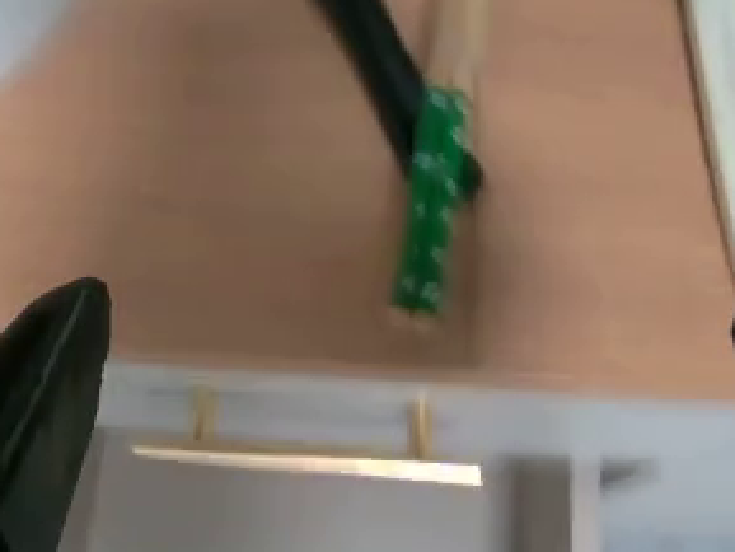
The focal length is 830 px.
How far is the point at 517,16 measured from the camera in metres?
0.313

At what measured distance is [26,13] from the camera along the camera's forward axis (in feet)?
0.827

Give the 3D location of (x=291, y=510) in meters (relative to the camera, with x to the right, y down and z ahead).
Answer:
(-0.059, 0.182, 0.634)

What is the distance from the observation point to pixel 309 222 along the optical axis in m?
0.275

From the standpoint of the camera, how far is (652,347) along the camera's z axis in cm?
27.2

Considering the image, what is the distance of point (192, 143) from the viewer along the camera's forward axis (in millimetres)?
282

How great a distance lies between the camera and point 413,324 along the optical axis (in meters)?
0.269

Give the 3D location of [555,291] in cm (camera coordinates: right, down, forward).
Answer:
(6.2, 0.5, 27.5)

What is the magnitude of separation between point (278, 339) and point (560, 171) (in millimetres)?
113

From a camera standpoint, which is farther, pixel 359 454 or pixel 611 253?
pixel 359 454

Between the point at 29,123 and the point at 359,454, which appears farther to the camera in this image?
the point at 359,454

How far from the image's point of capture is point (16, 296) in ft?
0.850

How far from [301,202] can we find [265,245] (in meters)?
0.019

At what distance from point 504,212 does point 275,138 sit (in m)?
0.081

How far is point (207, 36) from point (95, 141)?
55 mm

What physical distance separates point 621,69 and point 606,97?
1.4 centimetres

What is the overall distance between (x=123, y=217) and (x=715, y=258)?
0.198 m

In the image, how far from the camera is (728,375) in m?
0.272

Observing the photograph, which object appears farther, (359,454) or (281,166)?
(359,454)

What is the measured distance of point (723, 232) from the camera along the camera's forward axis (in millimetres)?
283

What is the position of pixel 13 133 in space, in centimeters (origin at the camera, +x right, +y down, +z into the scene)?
(-11.7, -4.7, 27.8)
